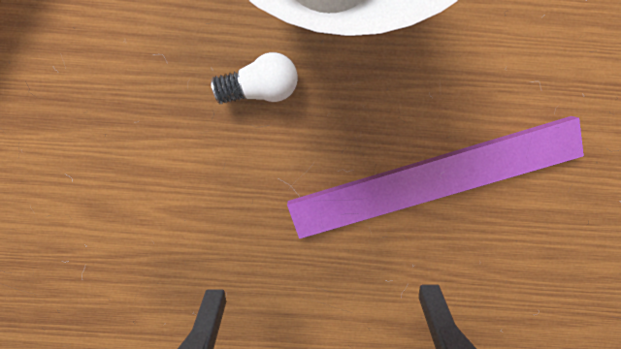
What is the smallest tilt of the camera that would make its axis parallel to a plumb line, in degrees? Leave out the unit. 17
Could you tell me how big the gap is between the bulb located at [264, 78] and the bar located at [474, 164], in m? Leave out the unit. 0.05
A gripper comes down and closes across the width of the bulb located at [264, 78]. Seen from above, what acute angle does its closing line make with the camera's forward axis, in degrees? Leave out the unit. 13
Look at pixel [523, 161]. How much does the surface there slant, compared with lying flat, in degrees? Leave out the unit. 0
